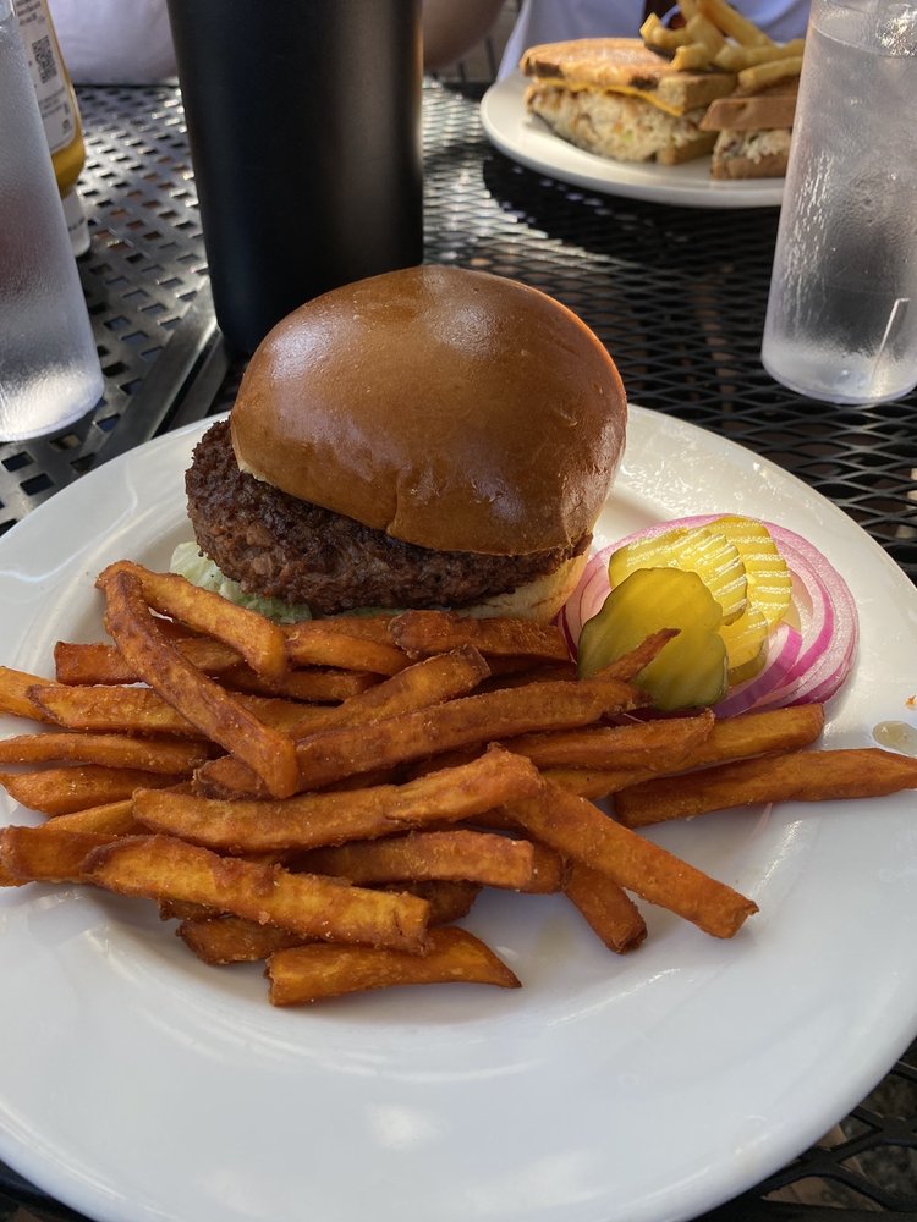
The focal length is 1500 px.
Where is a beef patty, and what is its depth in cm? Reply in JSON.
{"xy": [331, 545], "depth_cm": 46.0}
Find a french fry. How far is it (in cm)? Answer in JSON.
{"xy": [340, 809], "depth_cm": 39.6}
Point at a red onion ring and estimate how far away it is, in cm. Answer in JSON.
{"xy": [788, 645], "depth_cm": 46.4}
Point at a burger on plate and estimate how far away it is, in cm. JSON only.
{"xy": [413, 450], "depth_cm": 43.9}
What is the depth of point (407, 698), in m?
0.413
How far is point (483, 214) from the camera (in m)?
0.741
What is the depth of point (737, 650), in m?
0.460
